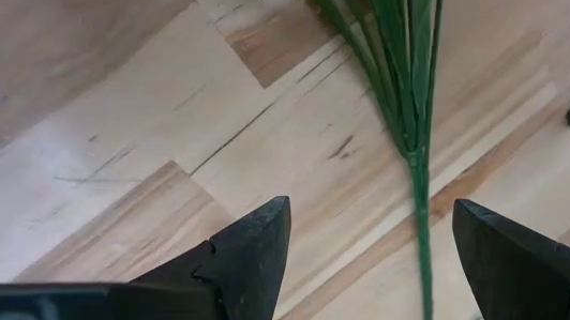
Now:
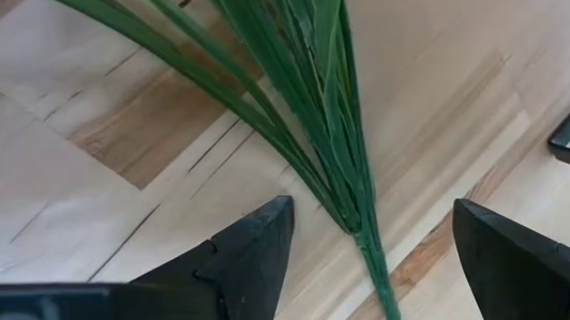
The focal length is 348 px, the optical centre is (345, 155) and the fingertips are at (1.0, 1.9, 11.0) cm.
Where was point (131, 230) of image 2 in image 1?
[251, 119]
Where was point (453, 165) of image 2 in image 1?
[489, 118]
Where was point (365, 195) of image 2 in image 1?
[425, 122]
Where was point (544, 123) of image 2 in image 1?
[567, 96]
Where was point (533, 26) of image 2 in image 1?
[568, 12]
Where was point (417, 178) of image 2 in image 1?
[460, 121]
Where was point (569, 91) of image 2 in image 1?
out of view
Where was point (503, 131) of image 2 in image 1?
[533, 96]
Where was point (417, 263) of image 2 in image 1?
[448, 197]
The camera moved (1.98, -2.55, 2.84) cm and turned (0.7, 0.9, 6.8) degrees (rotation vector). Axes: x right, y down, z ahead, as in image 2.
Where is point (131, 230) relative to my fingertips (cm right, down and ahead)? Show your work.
Same point in image 1: (251, 119)
Lens distortion: small
With the camera's turn undone = (251, 119) rotated by (-0.7, -0.9, -6.8) degrees = (242, 135)
Disparity in x = 242 - 131 = 111 px
Pixels from centre = 242 - 345 = -103 px
Depth = (focal length * move right - pixels from centre * move ahead) / disparity = (348 * 1.98 - (-103) * 2.84) / 111 = (689.04 - (-292.52)) / 111 = 981.56 / 111 = 8.8 cm
Right of the camera = (x - centre x) * depth / focal length = (131 - 345) * 8.8 / 348 = -5.4 cm
Down from the camera = (y - centre y) * depth / focal length = (230 - 155) * 8.8 / 348 = 1.9 cm
From the fingertips = (right, down, depth) - fingertips = (-5.4, 1.9, 8.8) - (1.0, 1.9, 11.0) = (-6.4, 0.0, -2.2) cm
If I closed now, would that point be between the fingertips? no
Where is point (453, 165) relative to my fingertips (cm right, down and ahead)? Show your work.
Same point in image 1: (489, 118)
Lens distortion: small
With the camera's turn undone = (489, 118) rotated by (-0.7, -0.9, -6.8) degrees = (477, 106)
Disparity in y = 106 - 165 = -59 px
Pixels from centre = 106 - 155 = -49 px
Depth = (focal length * move down - pixels from centre * move ahead) / disparity = (348 * (-2.55) - (-49) * 2.84) / (-59) = (-887.4 - (-139.16)) / (-59) = -748.24 / (-59) = 12.7 cm
Right of the camera = (x - centre x) * depth / focal length = (453 - 345) * 12.7 / 348 = 3.9 cm
Down from the camera = (y - centre y) * depth / focal length = (165 - 155) * 12.7 / 348 = 0.4 cm
From the fingertips = (right, down, depth) - fingertips = (3.9, 0.4, 12.7) - (1.0, 1.9, 11.0) = (2.9, -1.5, 1.7) cm
If I closed now, would that point be between the fingertips? no
